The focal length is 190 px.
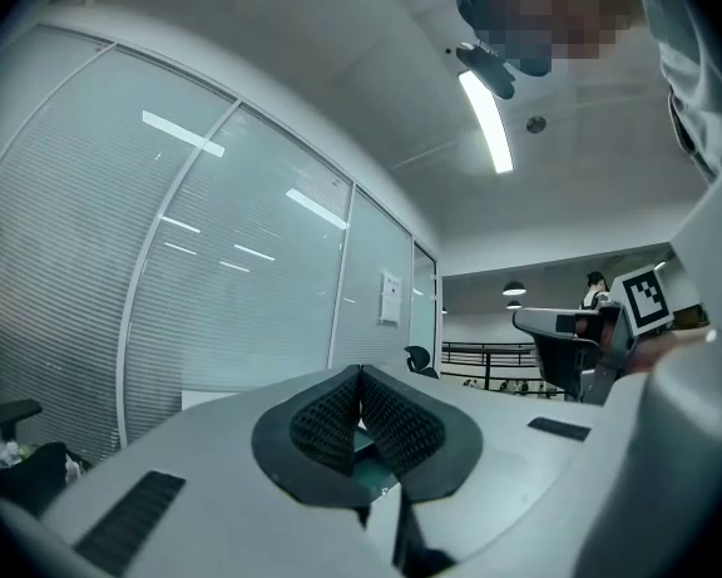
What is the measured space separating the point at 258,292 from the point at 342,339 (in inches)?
27.11

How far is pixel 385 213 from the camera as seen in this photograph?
1.979 m

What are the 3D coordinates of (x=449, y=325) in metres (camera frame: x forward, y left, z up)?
(6.859, -3.377, -1.425)

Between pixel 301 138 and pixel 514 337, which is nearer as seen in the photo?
pixel 301 138

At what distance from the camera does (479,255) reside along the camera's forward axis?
2803 mm

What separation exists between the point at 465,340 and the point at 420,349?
20.689ft

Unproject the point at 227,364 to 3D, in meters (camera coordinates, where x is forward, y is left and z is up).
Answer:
(0.809, 0.665, -0.388)

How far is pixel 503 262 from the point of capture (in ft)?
8.244

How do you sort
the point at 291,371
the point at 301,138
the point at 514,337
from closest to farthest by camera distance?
the point at 291,371 → the point at 301,138 → the point at 514,337

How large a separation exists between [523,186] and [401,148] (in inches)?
90.57

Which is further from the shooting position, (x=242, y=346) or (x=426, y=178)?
(x=426, y=178)

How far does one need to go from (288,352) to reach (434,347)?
7.891 feet

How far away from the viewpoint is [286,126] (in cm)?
107.4

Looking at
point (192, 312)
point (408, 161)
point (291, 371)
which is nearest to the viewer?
point (192, 312)

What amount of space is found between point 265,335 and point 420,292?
2.101 meters

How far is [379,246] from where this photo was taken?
6.016 feet

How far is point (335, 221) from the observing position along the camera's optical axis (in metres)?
1.419

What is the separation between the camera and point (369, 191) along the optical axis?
174.4 cm

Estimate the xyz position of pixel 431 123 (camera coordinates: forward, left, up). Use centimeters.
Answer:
(198.5, -99.5, 228.1)

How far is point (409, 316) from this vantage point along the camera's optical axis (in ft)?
7.034

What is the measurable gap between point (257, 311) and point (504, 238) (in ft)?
11.348

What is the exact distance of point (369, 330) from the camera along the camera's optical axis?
1.612m

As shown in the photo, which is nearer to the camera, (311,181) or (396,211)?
(311,181)
